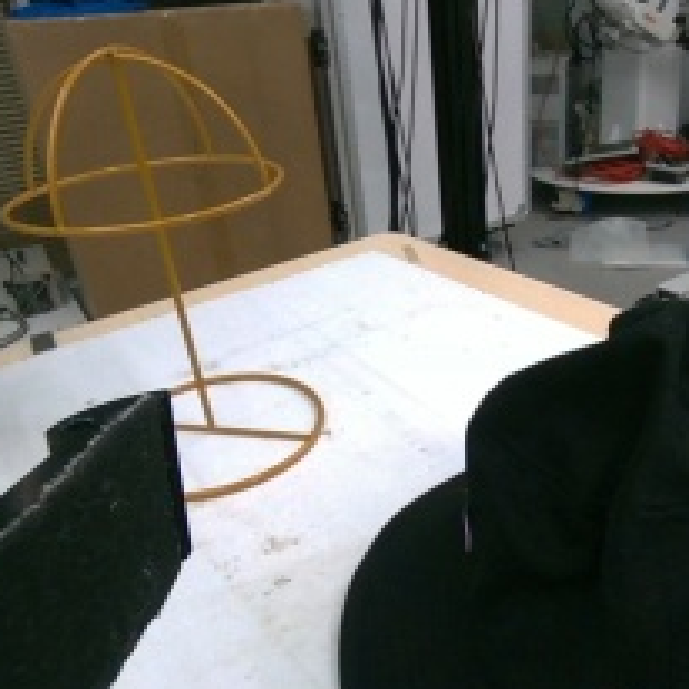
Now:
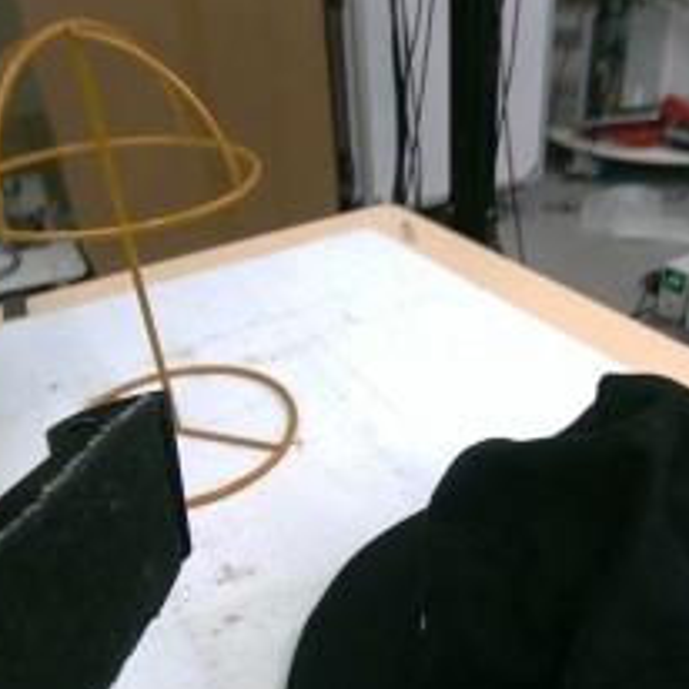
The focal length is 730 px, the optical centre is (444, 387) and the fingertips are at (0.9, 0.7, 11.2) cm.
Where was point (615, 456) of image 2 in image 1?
[632, 351]
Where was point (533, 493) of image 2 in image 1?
[559, 400]
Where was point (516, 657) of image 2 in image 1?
[558, 553]
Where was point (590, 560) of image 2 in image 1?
[617, 449]
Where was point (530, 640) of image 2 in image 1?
[568, 536]
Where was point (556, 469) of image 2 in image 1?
[580, 375]
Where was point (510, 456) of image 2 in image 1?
[535, 375]
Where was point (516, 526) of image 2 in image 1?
[547, 435]
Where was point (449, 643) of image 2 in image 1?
[495, 553]
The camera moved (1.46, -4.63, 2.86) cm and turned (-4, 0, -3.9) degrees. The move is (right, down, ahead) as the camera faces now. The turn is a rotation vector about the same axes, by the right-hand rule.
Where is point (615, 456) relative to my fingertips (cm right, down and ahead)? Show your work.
Same point in image 1: (632, 351)
Lens distortion: small
Corrected for the turn = (632, 351) rotated by (4, 0, 3.9) degrees = (637, 313)
Shift in y = 313 − 456 = -143 px
Pixels from centre = 313 − 387 = -74 px
Depth = (focal length × move down − pixels from centre × move ahead) ÷ shift = (730 × (-4.63) − (-74) × 2.86) ÷ (-143) = (-3379.9 − (-211.64)) ÷ (-143) = -3168.26 ÷ (-143) = 22.2 cm
Right of the camera = (x − centre x) × depth ÷ focal length = (615 − 444) × 22.2 ÷ 730 = 5.2 cm
Down from the camera = (y − centre y) × depth ÷ focal length = (456 − 387) × 22.2 ÷ 730 = 2.1 cm
From the fingertips = (right, down, depth) − fingertips = (5.2, 2.1, 22.2) − (0.9, 0.7, 11.2) = (4.3, 1.4, 11.0) cm
Between the fingers? no
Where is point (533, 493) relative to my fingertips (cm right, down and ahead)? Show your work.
Same point in image 1: (559, 400)
Lens distortion: small
Corrected for the turn = (559, 400) rotated by (4, 0, 3.9) degrees = (560, 357)
Shift in y = 357 − 493 = -136 px
Pixels from centre = 357 − 387 = -30 px
Depth = (focal length × move down − pixels from centre × move ahead) ÷ shift = (730 × (-4.63) − (-30) × 2.86) ÷ (-136) = (-3379.9 − (-85.8)) ÷ (-136) = -3294.1 ÷ (-136) = 24.2 cm
Right of the camera = (x − centre x) × depth ÷ focal length = (533 − 444) × 24.2 ÷ 730 = 3.0 cm
Down from the camera = (y − centre y) × depth ÷ focal length = (493 − 387) × 24.2 ÷ 730 = 3.5 cm
From the fingertips = (right, down, depth) − fingertips = (3.0, 3.5, 24.2) − (0.9, 0.7, 11.2) = (2.1, 2.8, 13.0) cm
Between the fingers? no
